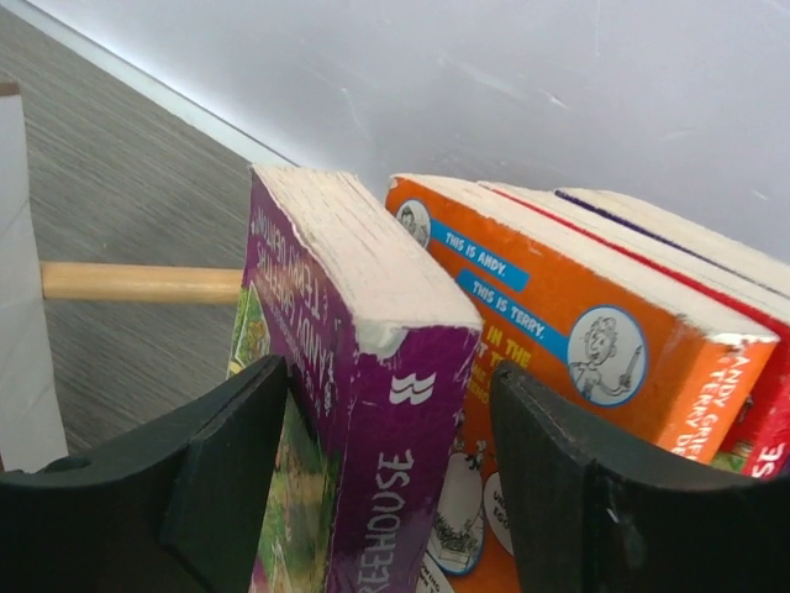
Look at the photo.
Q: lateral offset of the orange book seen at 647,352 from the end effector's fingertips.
55 mm to the right

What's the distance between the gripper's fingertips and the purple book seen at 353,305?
around 50 mm

